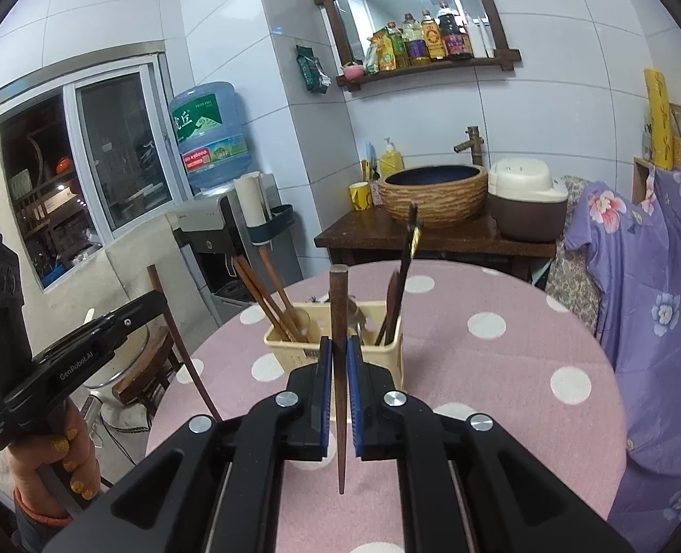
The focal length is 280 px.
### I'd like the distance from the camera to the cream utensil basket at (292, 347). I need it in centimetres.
The camera is 27.9 cm from the cream utensil basket at (292, 347).

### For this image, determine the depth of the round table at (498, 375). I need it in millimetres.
Around 341 mm.

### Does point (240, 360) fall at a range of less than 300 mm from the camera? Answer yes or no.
No.

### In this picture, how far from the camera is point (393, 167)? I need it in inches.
The camera is 43.5 in from point (393, 167).

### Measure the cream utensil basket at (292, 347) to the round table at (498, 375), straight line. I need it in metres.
Best guess: 0.292 m.

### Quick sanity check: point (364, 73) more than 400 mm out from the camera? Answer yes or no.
Yes.

